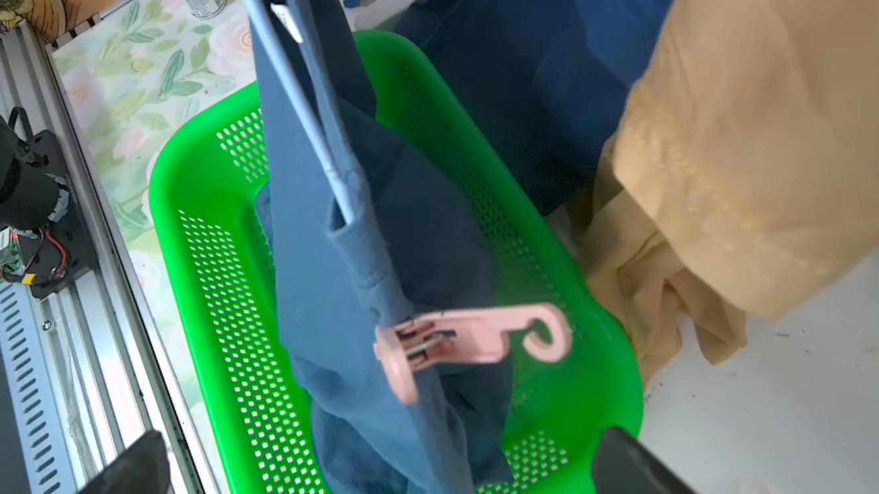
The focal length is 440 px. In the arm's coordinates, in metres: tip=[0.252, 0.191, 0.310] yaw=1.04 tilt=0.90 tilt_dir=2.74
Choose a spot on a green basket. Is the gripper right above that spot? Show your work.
Green basket: pixel (398, 54)
Spot straight below the gripper: (440, 422)
Offset right in the picture: about -0.021 m
Offset up in the picture: about 0.280 m
Picture right, in the arm's axes = (cos(yaw), sin(yaw)) = (cos(1.04), sin(1.04)) = (0.506, 0.862)
Picture up, in the arm's axes = (-sin(yaw), cos(yaw)) = (-0.862, 0.506)
Move = offset right * picture right + offset up * picture up = -0.021 * (0.506, 0.862) + 0.280 * (-0.862, 0.506) = (-0.252, 0.124) m
Goal = tip + move = (0.252, 0.191) + (-0.252, 0.124) = (0.000, 0.315) m
Length of the move = sqrt((-0.252)^2 + 0.124^2) = 0.281 m
Lined up (within 0.02 m)? 0.281 >= 0.02, so no
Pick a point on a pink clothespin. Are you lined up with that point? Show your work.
Pink clothespin: pixel (466, 337)
Spot straight below the gripper: (440, 422)
Offset right in the picture: about 0.020 m
Offset up in the picture: about 0.026 m
Picture right, in the arm's axes = (cos(yaw), sin(yaw)) = (cos(1.04), sin(1.04)) = (0.506, 0.862)
Picture up, in the arm's axes = (-sin(yaw), cos(yaw)) = (-0.862, 0.506)
Move = offset right * picture right + offset up * picture up = 0.020 * (0.506, 0.862) + 0.026 * (-0.862, 0.506) = (-0.012, 0.030) m
Goal = tip + move = (0.252, 0.191) + (-0.012, 0.030) = (0.240, 0.221) m
Length of the move = sqrt((-0.012)^2 + 0.030^2) = 0.032 m
Lined up (within 0.02 m)? 0.032 >= 0.02, so no
